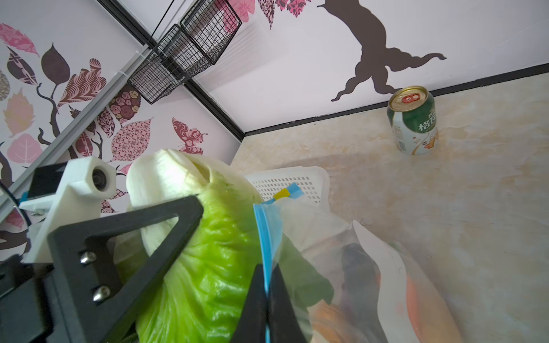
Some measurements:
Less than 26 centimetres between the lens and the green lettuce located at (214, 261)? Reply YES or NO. YES.
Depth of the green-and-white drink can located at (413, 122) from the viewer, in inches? 12.3 inches.
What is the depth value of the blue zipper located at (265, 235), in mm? 94 millimetres.
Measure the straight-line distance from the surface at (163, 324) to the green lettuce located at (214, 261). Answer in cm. 4.2 centimetres.
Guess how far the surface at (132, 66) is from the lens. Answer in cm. 59.8 centimetres.
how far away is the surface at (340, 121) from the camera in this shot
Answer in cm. 54.8 centimetres.
